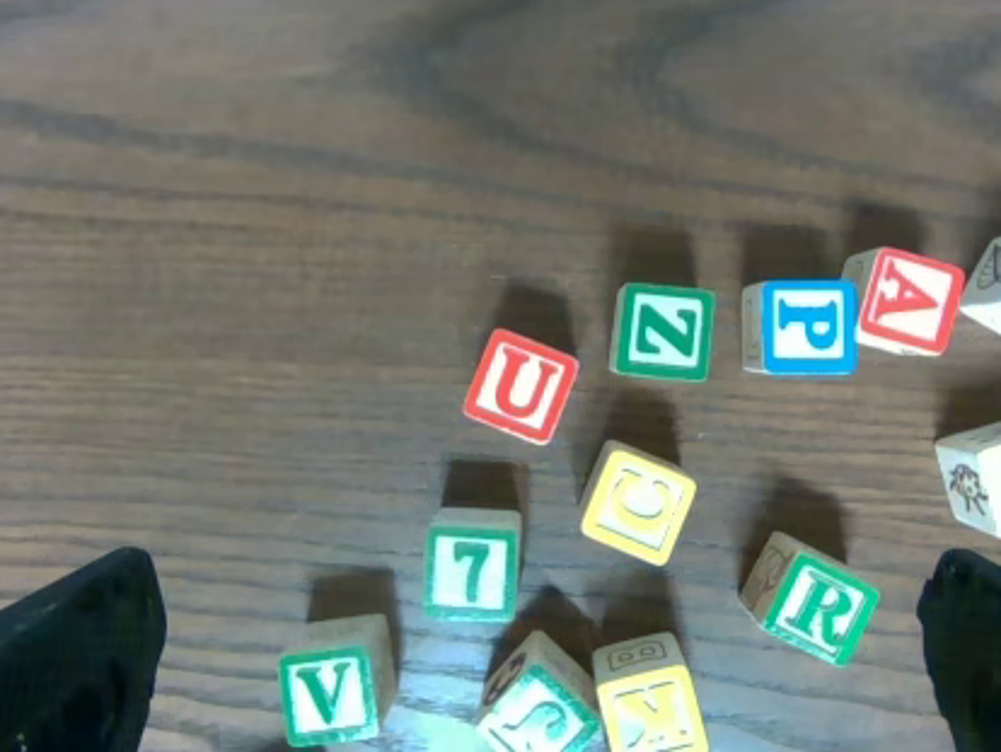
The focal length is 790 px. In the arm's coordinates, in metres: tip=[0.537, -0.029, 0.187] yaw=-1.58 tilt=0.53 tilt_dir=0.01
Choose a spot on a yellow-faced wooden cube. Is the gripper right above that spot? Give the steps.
Yellow-faced wooden cube: at (639, 494)
Going straight down, the gripper lands at: (535, 449)
Offset right in the picture ~ 0.034 m
Offset up in the picture ~ -0.012 m
Picture right, in the arm's axes = (cos(yaw), sin(yaw)) = (cos(-1.58), sin(-1.58)) = (-0.009, -1.000)
Picture up, in the arm's axes = (-sin(yaw), cos(yaw)) = (1.000, -0.009)
Move = offset right * picture right + offset up * picture up = 0.034 * (-0.009, -1.000) + (-0.012) * (1.000, -0.009) = (-0.012, -0.034) m
Target = tip + move = (0.537, -0.029) + (-0.012, -0.034) = (0.525, -0.063) m
Length of the move = sqrt((-0.012)**2 + (-0.034)**2) = 0.036 m
Lined up (within 0.02 m)? 0.036 >= 0.02, so no
